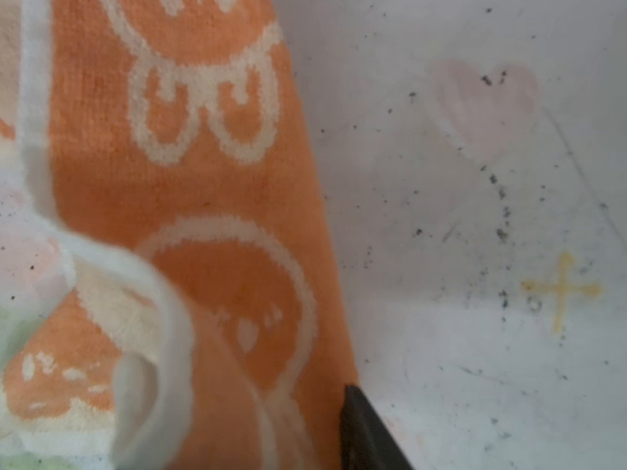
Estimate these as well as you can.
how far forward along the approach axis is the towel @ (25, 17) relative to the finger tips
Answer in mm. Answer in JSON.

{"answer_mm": 38}

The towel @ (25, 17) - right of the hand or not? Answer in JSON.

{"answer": false}

